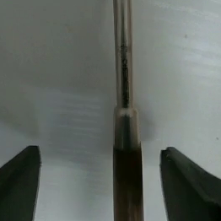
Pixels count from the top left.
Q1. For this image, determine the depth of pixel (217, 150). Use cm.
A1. 17.1

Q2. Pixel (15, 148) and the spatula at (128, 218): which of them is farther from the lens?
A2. pixel (15, 148)

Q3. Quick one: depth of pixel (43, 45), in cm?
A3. 12.6

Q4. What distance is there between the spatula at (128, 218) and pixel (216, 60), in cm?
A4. 7.4

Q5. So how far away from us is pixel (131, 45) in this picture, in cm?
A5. 12.8

